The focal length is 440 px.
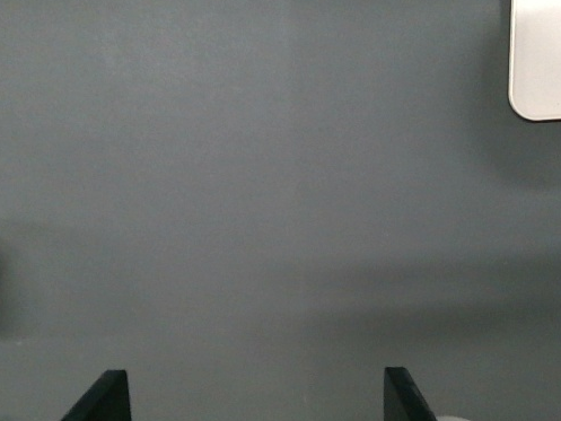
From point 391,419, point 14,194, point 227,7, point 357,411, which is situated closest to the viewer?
point 391,419

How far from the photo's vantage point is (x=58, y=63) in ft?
1.715

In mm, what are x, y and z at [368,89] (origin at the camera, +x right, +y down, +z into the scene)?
(104, -143, 524)

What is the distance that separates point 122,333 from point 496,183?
517 millimetres

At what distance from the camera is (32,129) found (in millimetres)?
535

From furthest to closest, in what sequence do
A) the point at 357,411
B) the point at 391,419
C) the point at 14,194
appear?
the point at 357,411 → the point at 14,194 → the point at 391,419

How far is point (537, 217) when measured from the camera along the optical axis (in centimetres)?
54.4

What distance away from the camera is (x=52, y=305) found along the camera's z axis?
56.8 centimetres

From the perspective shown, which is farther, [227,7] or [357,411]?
[357,411]

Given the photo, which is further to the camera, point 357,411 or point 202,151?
point 357,411

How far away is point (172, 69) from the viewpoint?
0.523 meters

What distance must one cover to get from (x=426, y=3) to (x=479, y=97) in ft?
0.410

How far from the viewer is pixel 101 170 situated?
54.1 cm

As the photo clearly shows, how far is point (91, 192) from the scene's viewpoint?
0.545 metres

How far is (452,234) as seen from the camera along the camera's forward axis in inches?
21.59

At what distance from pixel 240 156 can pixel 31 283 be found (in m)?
0.321

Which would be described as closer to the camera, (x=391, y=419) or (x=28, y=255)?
(x=391, y=419)

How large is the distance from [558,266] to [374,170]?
0.891 feet

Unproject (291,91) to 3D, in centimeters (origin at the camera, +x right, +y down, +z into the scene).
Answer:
(1.4, -14.0, 52.5)

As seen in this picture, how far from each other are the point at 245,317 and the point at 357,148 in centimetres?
25.9

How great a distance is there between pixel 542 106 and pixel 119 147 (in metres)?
0.512

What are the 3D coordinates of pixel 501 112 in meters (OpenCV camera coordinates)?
(0.266, -0.118, 0.526)

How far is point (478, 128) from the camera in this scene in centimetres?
52.9
